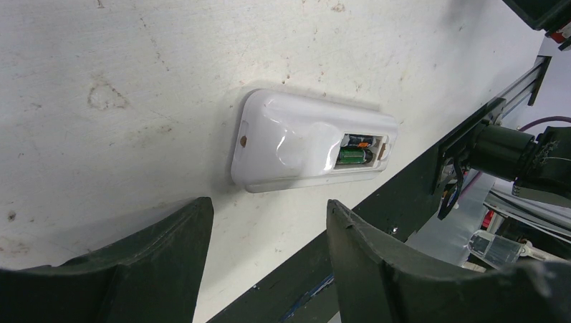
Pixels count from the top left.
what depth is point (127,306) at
0.066 meters.
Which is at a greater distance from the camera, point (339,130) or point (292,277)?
Point (292,277).
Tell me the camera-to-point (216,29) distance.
0.122 meters.
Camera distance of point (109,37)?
0.098 meters.
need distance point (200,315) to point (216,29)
0.154 meters.
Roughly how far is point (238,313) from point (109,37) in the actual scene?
0.177 meters.
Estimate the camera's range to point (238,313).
0.203 meters.
